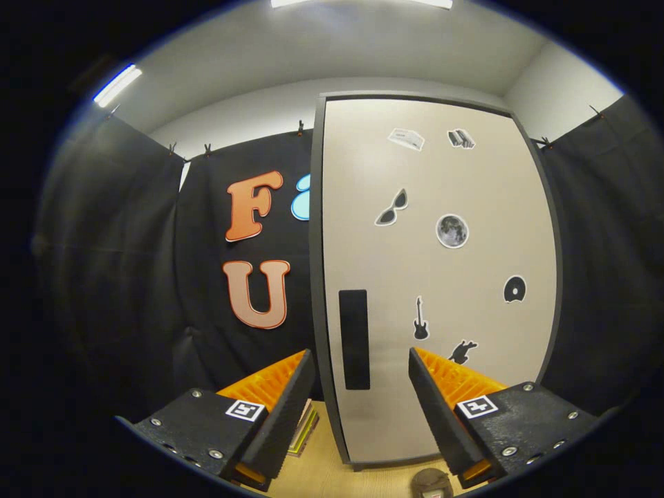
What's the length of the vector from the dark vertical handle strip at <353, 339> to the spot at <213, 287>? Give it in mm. roughly 830 millimeters
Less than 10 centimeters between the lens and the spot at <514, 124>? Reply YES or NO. NO
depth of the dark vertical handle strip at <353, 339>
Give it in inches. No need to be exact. Depth: 9 inches.
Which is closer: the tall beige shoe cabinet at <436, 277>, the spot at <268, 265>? The tall beige shoe cabinet at <436, 277> is nearer.
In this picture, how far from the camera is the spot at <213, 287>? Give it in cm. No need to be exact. That's 87 centimeters.
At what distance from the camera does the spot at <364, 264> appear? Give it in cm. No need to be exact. Its depth is about 25 centimeters.
